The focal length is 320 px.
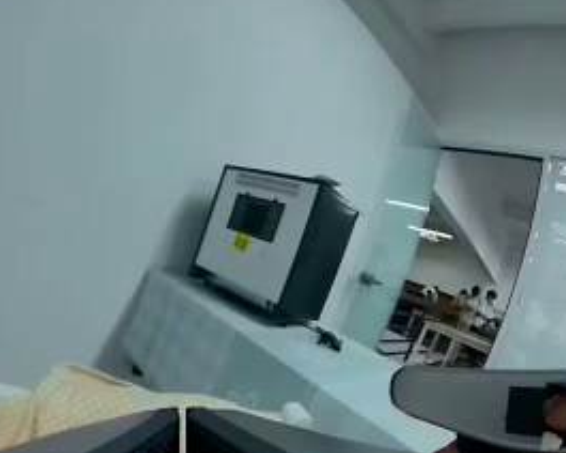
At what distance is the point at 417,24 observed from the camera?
276.3 cm

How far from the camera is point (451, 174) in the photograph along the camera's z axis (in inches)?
148.27

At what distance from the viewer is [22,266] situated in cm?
85.7

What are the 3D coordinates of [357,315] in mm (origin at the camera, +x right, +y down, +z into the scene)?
(582, 660, 2471)

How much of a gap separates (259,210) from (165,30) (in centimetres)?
79.4

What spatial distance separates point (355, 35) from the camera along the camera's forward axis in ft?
6.411

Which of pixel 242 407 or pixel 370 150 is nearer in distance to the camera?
pixel 242 407

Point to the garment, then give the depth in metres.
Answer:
(63, 402), 0.187 metres

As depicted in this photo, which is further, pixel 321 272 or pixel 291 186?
pixel 321 272

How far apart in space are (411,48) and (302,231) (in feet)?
8.278

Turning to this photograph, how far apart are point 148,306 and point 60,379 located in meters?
1.015

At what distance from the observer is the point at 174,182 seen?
1245 millimetres

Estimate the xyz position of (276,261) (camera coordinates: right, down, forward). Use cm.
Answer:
(-1.8, 11.3, 104.5)

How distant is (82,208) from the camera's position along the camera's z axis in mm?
992

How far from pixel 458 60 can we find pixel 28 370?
3.963 meters

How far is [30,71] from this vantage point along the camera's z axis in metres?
0.786

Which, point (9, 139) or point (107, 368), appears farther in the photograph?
point (107, 368)

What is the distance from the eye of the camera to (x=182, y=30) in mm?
1152
